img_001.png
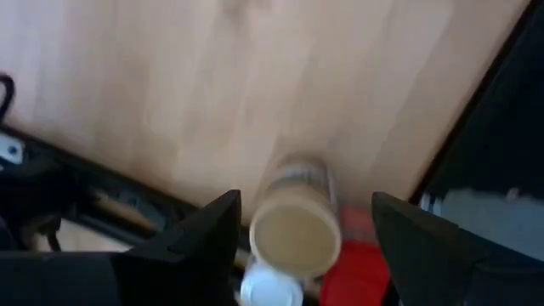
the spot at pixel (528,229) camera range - 261 mm
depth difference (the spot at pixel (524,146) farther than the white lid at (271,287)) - 44 mm
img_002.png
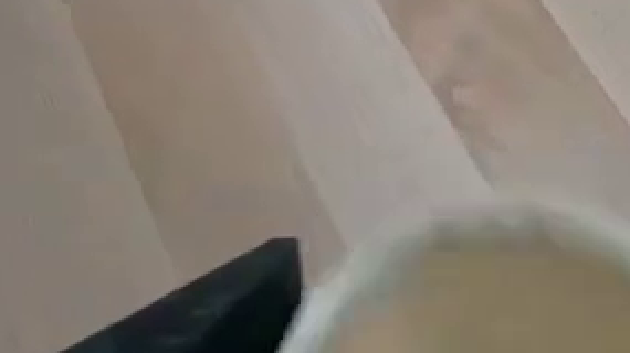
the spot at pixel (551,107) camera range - 210 mm
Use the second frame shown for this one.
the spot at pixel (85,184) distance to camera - 233 mm
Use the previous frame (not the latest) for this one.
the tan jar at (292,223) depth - 182 mm
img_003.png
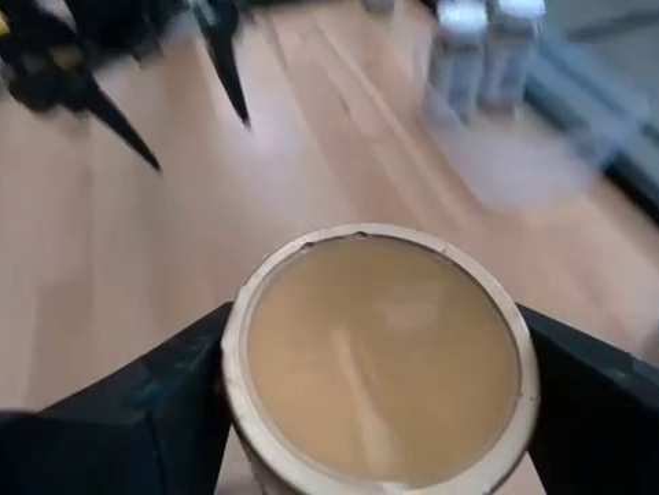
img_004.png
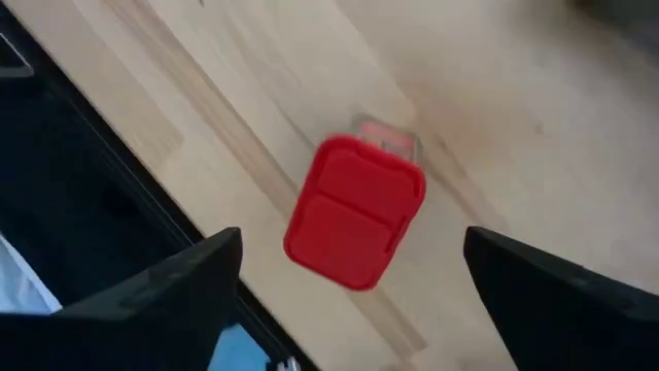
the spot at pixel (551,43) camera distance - 172 mm
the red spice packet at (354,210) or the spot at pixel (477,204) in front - The red spice packet at (354,210)
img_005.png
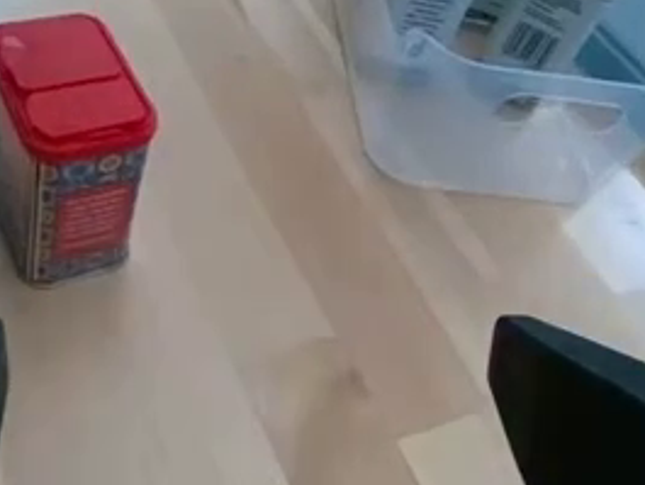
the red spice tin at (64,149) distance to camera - 245 mm
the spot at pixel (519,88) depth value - 353 mm
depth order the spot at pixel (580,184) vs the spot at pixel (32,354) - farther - The spot at pixel (580,184)
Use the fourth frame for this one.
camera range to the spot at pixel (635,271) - 196 mm
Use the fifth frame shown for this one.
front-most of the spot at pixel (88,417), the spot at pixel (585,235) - The spot at pixel (88,417)
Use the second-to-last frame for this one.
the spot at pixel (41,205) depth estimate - 294 mm
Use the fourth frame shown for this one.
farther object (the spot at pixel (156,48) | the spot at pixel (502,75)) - The spot at pixel (156,48)
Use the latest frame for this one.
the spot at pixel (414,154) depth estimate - 390 mm
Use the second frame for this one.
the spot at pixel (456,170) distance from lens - 210 mm
